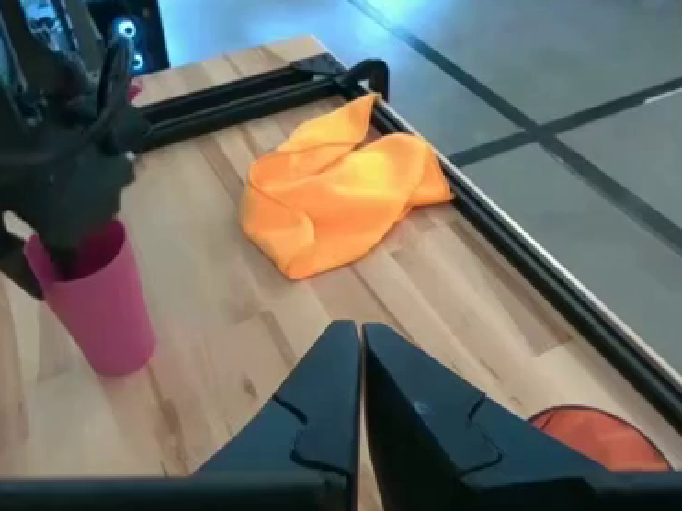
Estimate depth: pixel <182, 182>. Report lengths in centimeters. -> Pixel <182, 182> sits about 69.0cm away.
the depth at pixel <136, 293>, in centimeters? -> 46.7cm.
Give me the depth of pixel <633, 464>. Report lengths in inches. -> I'd estimate 13.2in.
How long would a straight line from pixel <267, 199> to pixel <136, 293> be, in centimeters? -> Roughly 18.8cm in a straight line.
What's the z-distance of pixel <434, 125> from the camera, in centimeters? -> About 241.2cm.
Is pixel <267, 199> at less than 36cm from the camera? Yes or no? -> No.
